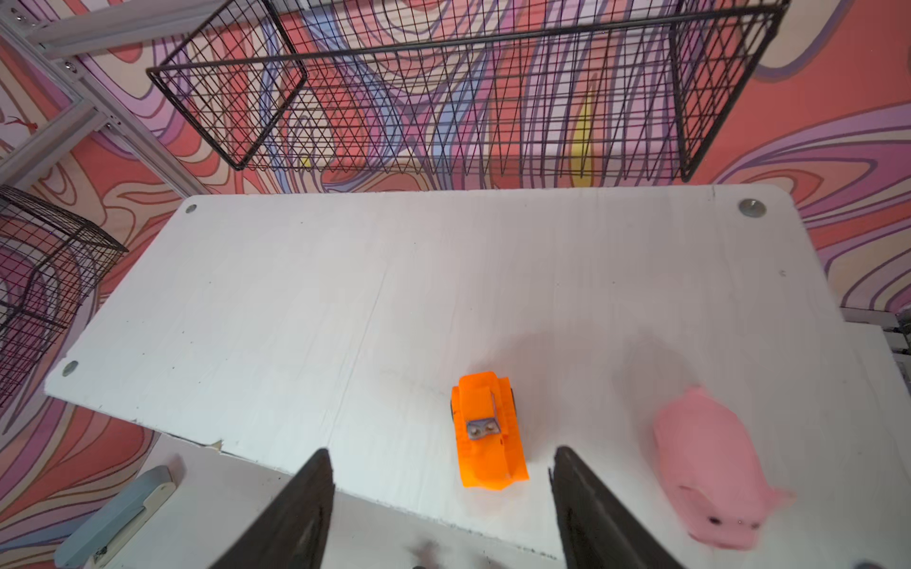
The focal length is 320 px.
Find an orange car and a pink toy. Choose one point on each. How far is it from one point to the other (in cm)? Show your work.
Orange car: pixel (488, 443), depth ≈ 13.4 cm
Pink toy: pixel (722, 496), depth ≈ 10.6 cm
Offset in the image plane ≈ 7.4 cm
Depth offset = 13.4 − 10.6 = 2.8 cm
Total distance = √(offset in the image plane² + depth offset²) = √(7.4² + 2.8²) = 7.9 cm
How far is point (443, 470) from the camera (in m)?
0.156
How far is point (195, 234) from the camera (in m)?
0.309
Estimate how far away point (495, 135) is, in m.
0.429
